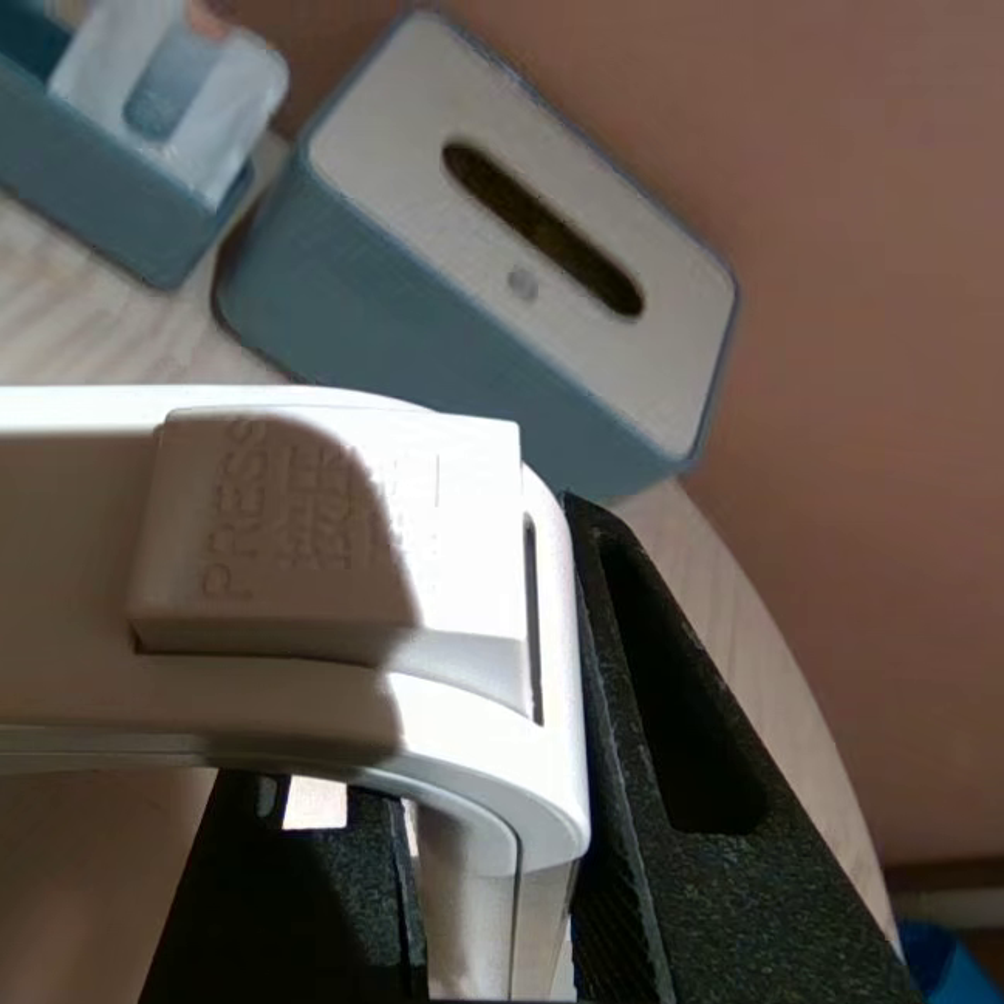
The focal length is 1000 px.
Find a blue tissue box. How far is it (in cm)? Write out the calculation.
Pixel: (461, 276)
Opposite edges: (295, 149), (709, 419)
Size in the image = √((709 − 295)² + (419 − 149)²) = 494 px
Physical size ≈ 17.2 cm
Distance from the camera = focal length × physical size / size in the image = 1000 × 17.2 / 494 = 34.8 cm
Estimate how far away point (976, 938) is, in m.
0.738
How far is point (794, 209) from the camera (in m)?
0.394
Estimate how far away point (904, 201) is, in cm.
37.7
